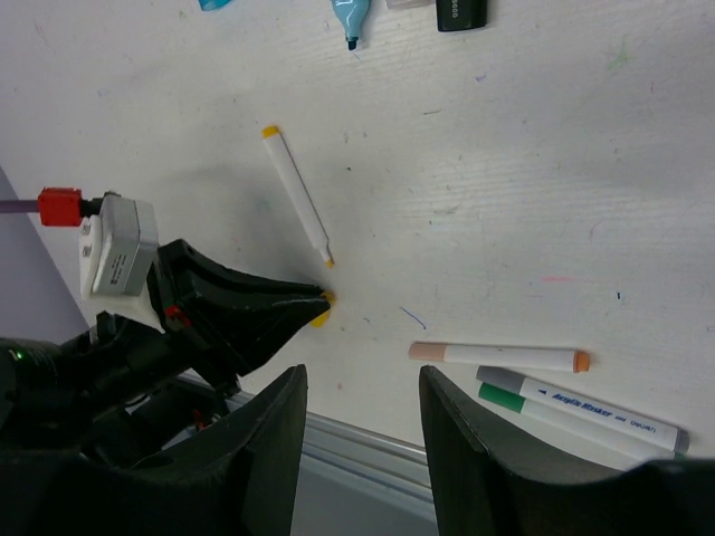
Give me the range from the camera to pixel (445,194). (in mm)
Roughly 265 mm
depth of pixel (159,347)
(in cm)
Roughly 28.4 cm
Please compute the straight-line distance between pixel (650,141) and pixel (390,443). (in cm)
Roughly 32.3 cm
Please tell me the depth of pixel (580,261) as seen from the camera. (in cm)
Roughly 23.8 cm
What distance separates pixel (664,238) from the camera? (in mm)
Roughly 211 mm
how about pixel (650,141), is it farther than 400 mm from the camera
No
